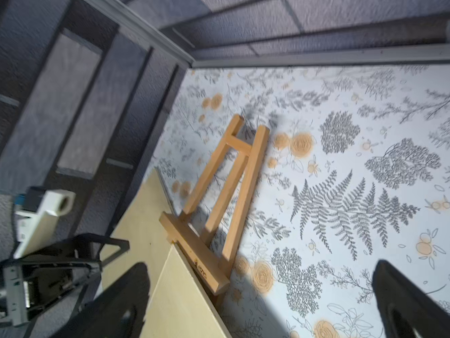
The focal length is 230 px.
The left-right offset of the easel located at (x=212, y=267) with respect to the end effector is 2.9 inches left.
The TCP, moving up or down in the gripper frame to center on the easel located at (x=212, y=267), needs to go 9.0 inches down.
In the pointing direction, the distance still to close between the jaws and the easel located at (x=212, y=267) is 6.8 inches.
